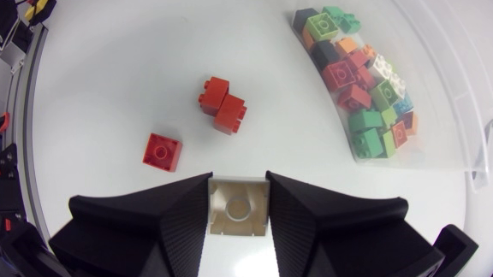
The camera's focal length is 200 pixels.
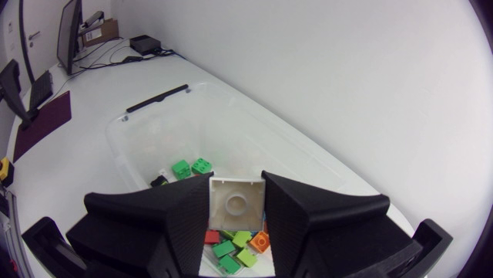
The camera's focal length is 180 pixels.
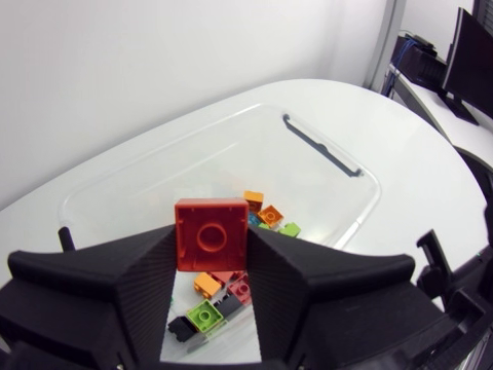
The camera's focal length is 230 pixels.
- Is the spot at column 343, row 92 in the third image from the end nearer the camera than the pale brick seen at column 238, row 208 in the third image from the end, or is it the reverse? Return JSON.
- {"answer": "pale brick seen at column 238, row 208 in the third image from the end"}
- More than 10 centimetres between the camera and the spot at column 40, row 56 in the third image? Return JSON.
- {"answer": true}
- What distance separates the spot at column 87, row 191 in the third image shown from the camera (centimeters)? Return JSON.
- {"answer_cm": 18.2}
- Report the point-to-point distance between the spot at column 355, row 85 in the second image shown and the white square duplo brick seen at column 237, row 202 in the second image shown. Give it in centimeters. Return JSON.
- {"answer_cm": 40.7}
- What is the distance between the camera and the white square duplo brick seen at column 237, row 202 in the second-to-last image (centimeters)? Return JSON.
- {"answer_cm": 9.3}
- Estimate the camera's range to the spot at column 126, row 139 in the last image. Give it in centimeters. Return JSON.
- {"answer_cm": 47.9}
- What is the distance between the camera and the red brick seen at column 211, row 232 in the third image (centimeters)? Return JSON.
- {"answer_cm": 10.2}
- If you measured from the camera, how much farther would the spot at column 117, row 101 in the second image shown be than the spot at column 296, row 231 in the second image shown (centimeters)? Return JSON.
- {"answer_cm": 42.7}
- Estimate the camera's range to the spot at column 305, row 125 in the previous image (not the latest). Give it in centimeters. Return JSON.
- {"answer_cm": 50.8}
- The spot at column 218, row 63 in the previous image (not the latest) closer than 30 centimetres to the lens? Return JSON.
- {"answer": false}
